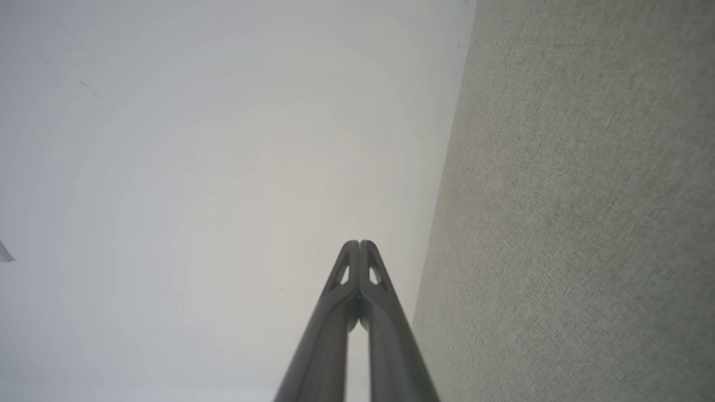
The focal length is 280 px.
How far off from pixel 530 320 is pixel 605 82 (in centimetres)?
14.8

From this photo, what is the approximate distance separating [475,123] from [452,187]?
0.09 meters

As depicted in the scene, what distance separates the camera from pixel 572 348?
0.491 feet

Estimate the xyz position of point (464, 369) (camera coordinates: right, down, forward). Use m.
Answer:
(0.115, 0.177, 0.287)

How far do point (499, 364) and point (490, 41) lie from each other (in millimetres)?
281

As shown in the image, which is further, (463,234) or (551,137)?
(463,234)

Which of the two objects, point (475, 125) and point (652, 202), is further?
point (475, 125)

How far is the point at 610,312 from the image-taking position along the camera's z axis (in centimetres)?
12.8

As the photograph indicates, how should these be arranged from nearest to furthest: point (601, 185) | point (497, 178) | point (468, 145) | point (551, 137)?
point (601, 185)
point (551, 137)
point (497, 178)
point (468, 145)

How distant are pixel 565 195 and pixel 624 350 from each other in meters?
0.08

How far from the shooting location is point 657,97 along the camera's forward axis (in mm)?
105

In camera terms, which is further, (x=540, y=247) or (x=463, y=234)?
(x=463, y=234)

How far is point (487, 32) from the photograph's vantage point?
0.830ft

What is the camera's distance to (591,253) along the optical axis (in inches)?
5.43

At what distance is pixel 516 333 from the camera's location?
198 millimetres

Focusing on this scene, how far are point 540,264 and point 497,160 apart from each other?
90mm

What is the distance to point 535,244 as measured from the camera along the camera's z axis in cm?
17.8

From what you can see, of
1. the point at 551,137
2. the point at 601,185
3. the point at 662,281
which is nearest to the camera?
the point at 662,281

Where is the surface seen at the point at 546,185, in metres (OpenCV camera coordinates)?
(0.119, -0.010, 0.169)

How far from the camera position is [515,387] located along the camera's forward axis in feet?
0.66

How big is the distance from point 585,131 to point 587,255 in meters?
0.07

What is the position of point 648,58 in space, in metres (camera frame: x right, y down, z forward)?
(0.123, -0.061, 0.108)

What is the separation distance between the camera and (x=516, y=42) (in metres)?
0.20
